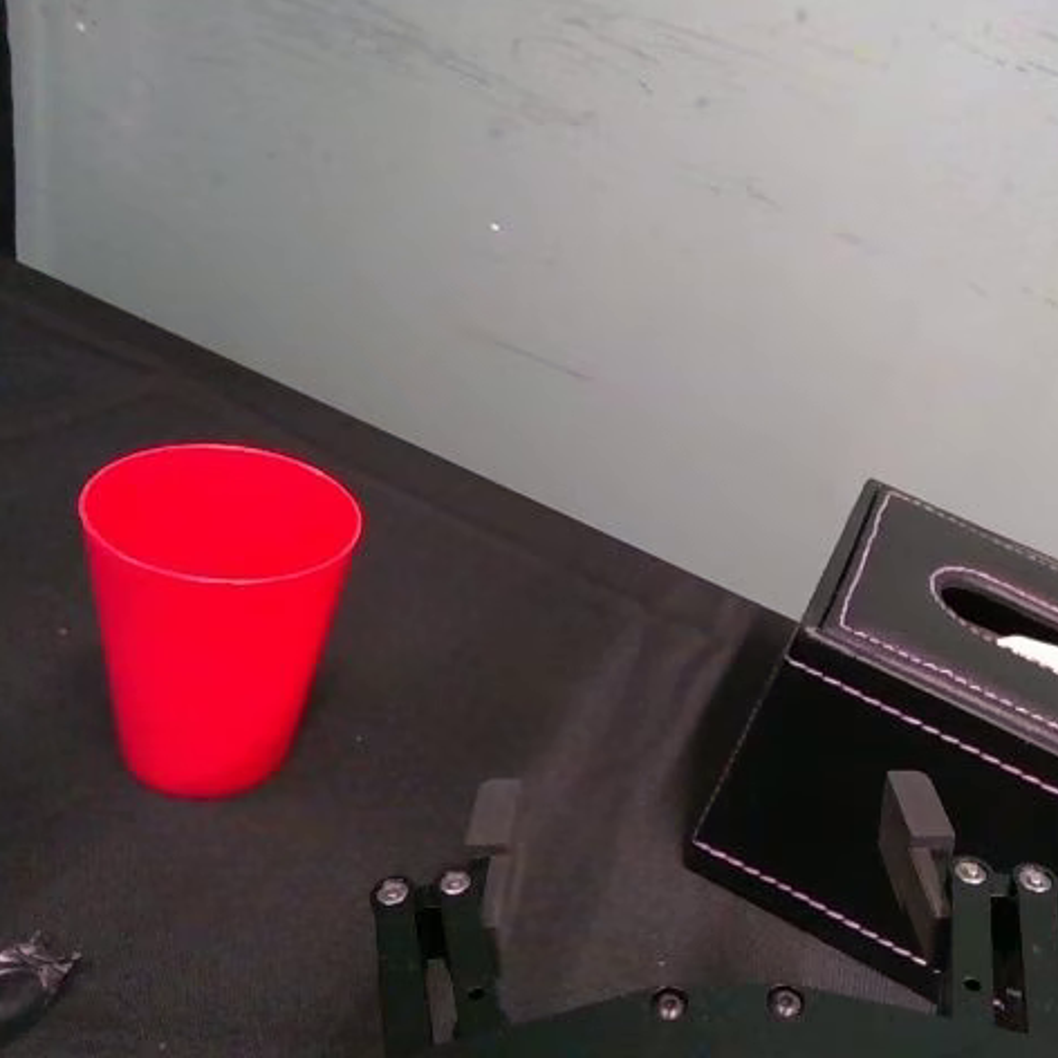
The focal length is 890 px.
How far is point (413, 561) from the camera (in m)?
0.363
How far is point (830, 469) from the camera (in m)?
0.682
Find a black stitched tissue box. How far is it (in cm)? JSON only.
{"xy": [1045, 778], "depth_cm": 21.7}
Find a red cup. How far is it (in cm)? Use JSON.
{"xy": [218, 617], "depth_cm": 20.1}
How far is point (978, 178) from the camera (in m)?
0.575
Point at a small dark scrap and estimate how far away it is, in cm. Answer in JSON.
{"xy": [12, 967], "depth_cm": 18.9}
